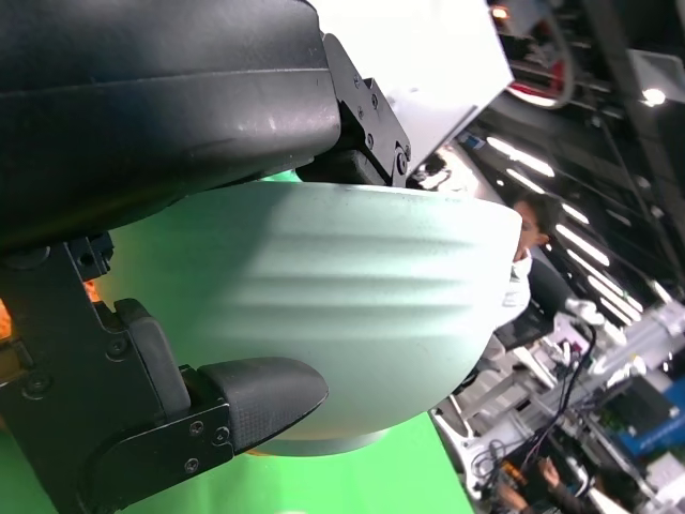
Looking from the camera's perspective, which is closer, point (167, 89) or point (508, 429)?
point (167, 89)

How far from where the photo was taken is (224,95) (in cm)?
6.5

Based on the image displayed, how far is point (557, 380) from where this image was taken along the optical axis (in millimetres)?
2598

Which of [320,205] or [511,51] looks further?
[511,51]

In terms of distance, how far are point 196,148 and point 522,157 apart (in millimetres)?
6107

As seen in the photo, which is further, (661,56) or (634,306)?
(634,306)

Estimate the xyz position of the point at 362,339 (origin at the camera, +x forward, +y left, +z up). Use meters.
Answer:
(0.118, -0.003, -0.023)

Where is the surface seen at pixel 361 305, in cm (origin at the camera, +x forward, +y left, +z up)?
(11.5, -0.3, -1.3)

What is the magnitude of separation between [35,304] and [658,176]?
517.1 cm

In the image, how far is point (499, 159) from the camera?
564.0 cm

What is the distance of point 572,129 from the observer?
4537 millimetres

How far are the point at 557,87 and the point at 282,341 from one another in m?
5.06

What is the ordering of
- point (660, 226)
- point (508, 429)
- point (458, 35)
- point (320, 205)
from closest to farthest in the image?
point (320, 205), point (458, 35), point (508, 429), point (660, 226)

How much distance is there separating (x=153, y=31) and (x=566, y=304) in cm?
233.2

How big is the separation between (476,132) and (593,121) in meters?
1.72

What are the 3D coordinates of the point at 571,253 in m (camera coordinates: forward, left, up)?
(5.432, -2.878, 0.061)

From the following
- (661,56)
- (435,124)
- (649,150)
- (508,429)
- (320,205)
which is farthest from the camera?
(649,150)

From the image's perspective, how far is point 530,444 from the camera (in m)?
2.48

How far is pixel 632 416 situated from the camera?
2902mm

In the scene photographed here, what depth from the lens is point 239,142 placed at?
0.222 ft

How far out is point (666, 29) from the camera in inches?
122.44

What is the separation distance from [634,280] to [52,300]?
6096 millimetres

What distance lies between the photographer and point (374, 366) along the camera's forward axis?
0.12 metres
